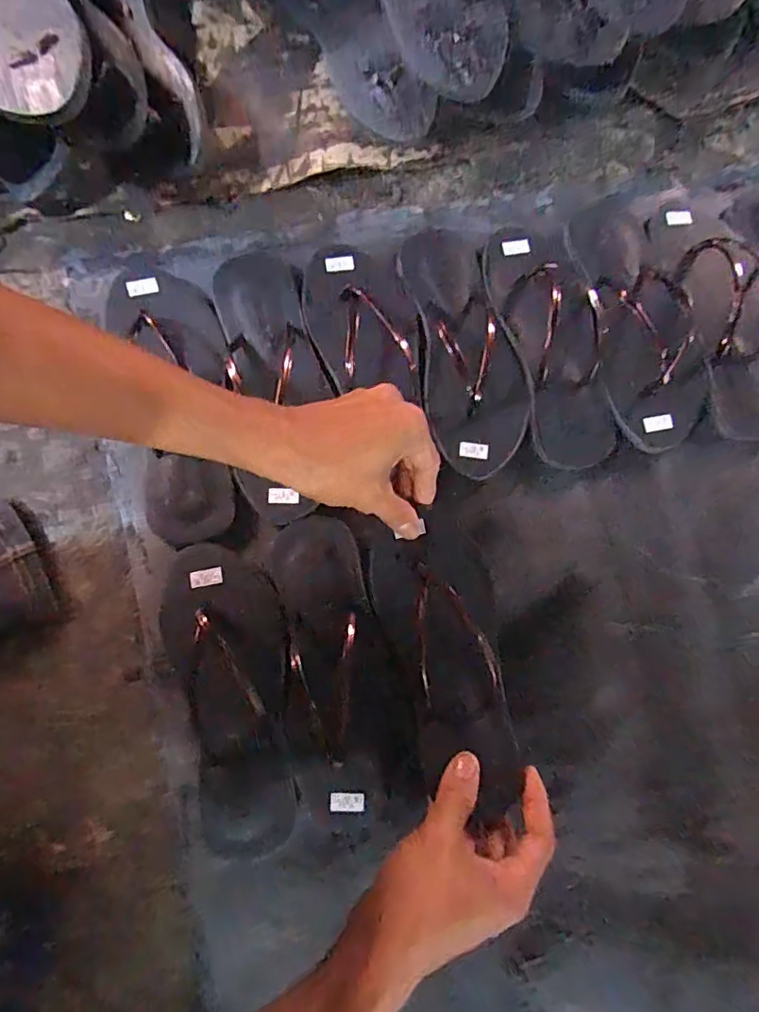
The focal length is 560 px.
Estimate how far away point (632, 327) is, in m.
0.50
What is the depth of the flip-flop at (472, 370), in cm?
48.4
